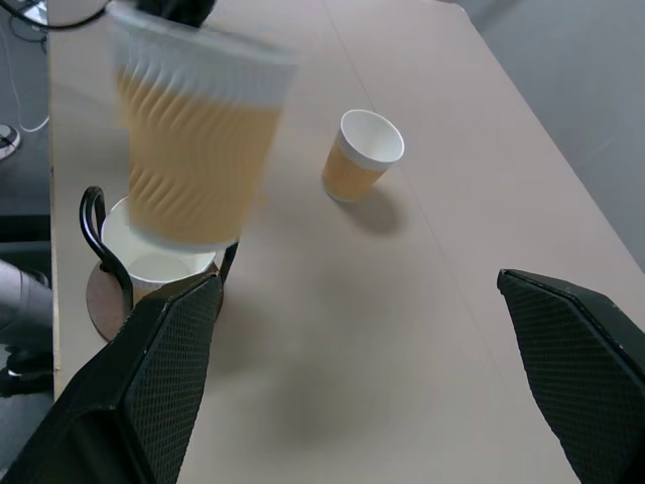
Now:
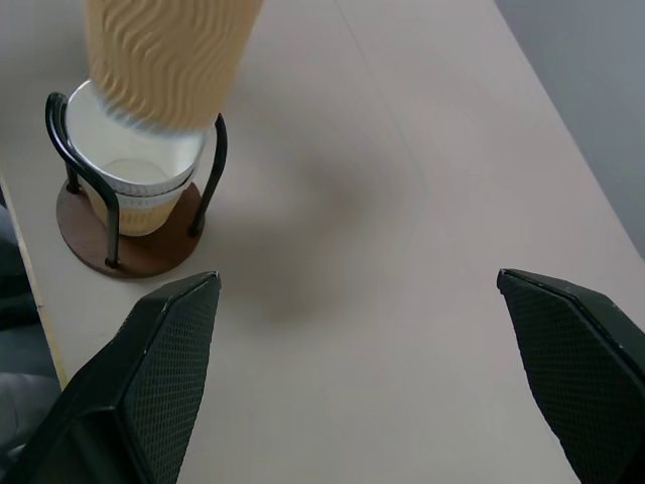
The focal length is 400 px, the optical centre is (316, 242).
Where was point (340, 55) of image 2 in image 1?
[387, 172]
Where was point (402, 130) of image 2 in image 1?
[446, 249]
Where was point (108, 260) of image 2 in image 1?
hidden
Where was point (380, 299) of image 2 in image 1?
[406, 443]
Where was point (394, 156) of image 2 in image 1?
[436, 277]
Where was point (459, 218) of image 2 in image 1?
[505, 350]
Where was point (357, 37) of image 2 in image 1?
[406, 155]
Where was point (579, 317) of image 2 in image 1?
on the gripper
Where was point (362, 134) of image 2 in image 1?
[403, 252]
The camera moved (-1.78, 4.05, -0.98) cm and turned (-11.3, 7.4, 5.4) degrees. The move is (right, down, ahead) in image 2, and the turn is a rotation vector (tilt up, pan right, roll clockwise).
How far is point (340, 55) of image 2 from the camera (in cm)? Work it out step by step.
Match in image 1: (387, 172)
Lens distortion: small
Corrected for the turn = (387, 172) rotated by (11.3, -7.4, -5.4) degrees = (326, 84)
Shift in y = 84 − 55 = 29 px
Pixels from centre = 84 − 242 = -158 px
Depth = (focal length × move down − pixels from centre × move ahead) / shift = (400 × 4.05 − (-158) × (-0.98)) / 29 = (1620 − 154.84) / 29 = 1465.16 / 29 = 50.5 cm
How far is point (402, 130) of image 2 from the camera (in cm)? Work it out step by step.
Match in image 1: (446, 249)
Lens distortion: small
Corrected for the turn = (446, 249) rotated by (11.3, -7.4, -5.4) degrees = (389, 161)
Shift in y = 161 − 130 = 31 px
Pixels from centre = 161 − 242 = -81 px
Depth = (focal length × move down − pixels from centre × move ahead) / shift = (400 × 4.05 − (-81) × (-0.98)) / 31 = (1620 − 79.38) / 31 = 1540.62 / 31 = 49.7 cm
